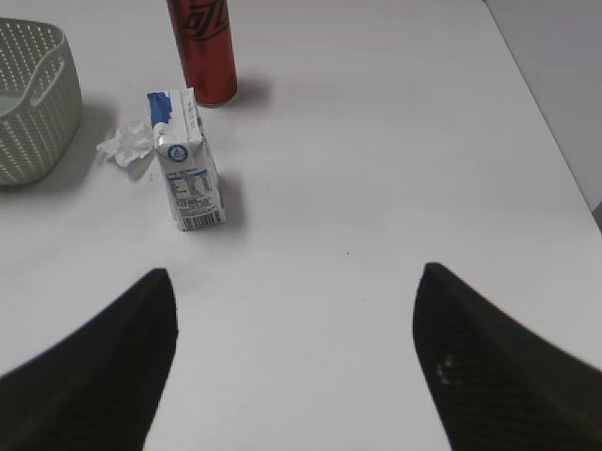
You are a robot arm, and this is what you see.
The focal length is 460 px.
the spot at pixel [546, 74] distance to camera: 47.7 centimetres.
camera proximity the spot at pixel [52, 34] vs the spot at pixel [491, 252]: The spot at pixel [491, 252].
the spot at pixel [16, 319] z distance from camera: 35.0 centimetres.
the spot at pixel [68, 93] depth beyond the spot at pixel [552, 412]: 35.5 centimetres.
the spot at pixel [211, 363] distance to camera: 32.8 centimetres.
